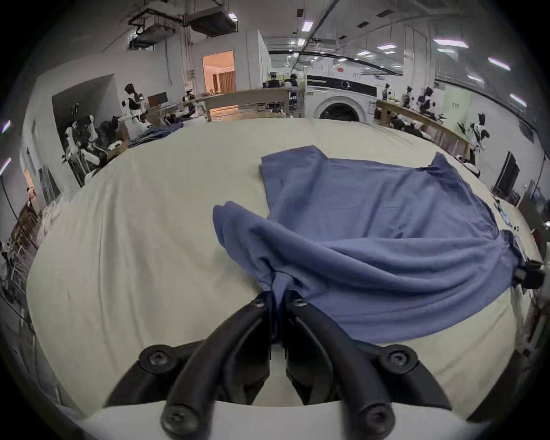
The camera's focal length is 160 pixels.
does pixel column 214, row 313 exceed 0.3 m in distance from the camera no
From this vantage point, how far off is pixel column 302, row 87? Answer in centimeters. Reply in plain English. From the viewpoint of this photo, pixel column 302, row 87 is 93.9 cm away.
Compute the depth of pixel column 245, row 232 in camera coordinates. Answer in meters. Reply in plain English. From the lens, pixel column 245, row 232 is about 0.125 m away.
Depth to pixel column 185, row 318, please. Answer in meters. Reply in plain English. Measured from the camera, pixel column 185, row 318 is 0.112 m away.
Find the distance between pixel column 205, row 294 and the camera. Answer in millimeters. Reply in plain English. From the lens, pixel column 205, row 294 is about 131 mm away.
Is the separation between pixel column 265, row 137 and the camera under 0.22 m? no
